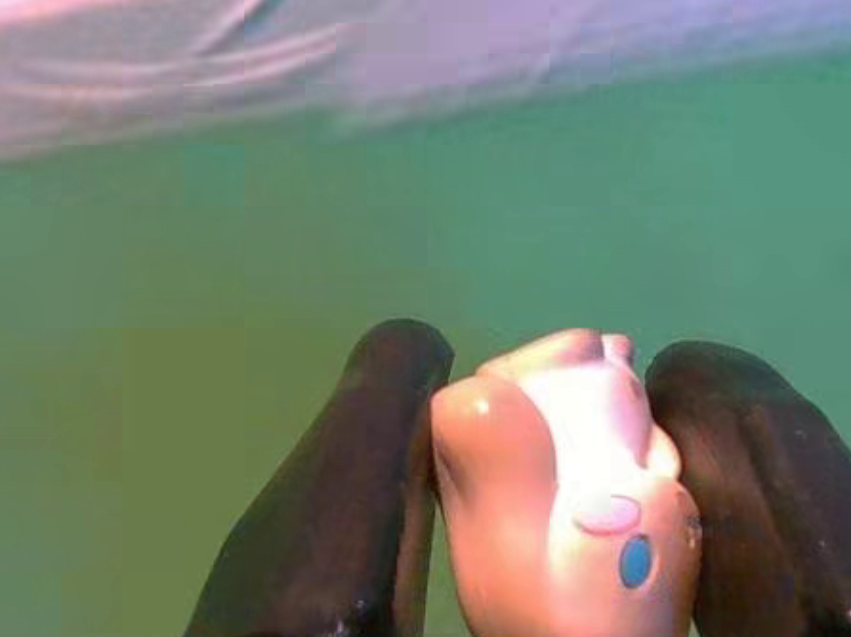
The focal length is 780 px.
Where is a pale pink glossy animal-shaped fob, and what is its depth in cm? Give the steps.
Pixel: (567, 506)
Edge pixels: (453, 563), (681, 487)
Span in pixels = √((681 − 453)² + (563 − 487)²) = 240 px
Actual span ≈ 2.4 cm
Depth = focal length × actual span / span in pixels = 780 × 2.4 / 240 = 7.8 cm
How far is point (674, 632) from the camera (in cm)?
7.3
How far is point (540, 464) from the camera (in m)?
0.07
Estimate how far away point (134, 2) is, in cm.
13.0
